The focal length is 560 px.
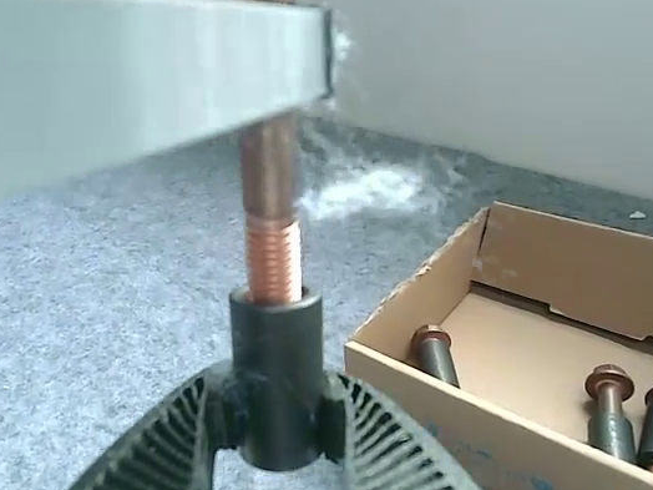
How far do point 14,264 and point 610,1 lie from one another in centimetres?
47.5

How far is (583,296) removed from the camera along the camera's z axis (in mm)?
310

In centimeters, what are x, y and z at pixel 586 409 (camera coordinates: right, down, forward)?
(12.2, 7.7, 26.4)

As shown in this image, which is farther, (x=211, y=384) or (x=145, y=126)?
(x=211, y=384)

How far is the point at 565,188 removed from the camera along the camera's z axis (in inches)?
18.13

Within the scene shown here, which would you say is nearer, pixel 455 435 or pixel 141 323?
pixel 455 435

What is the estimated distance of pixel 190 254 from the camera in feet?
1.365

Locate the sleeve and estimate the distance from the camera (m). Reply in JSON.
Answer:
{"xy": [276, 342], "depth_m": 0.101}

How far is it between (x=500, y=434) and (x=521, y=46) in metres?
0.357

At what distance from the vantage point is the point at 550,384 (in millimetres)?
279

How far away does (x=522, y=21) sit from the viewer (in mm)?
457

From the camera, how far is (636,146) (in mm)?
435

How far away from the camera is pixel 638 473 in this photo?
0.180m

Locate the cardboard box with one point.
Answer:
(439, 380)

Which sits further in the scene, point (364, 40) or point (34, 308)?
point (364, 40)

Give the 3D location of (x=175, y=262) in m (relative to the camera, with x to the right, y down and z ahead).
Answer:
(-0.110, 0.013, 0.408)

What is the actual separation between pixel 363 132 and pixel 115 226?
0.907 feet

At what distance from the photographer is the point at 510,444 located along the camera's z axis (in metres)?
0.207

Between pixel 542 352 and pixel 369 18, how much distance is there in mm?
383
